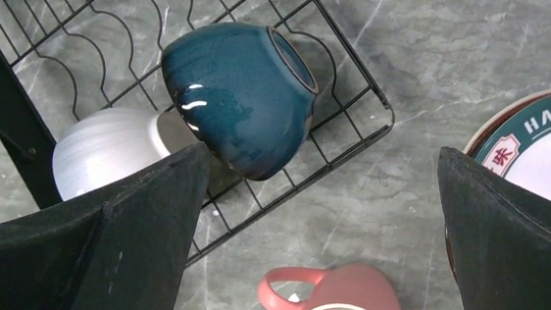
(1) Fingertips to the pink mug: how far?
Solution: My estimate: 0.176 m.
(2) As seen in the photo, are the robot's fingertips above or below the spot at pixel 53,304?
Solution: The robot's fingertips appear above the spot at pixel 53,304 in the photo.
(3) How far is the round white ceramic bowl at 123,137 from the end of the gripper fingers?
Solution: The round white ceramic bowl at 123,137 is 0.207 m away.
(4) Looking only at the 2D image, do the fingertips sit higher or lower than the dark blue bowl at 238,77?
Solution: In the 2D image, the fingertips appear lower than the dark blue bowl at 238,77.
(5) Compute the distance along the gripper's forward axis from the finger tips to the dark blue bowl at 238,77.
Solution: 0.102 m ahead.
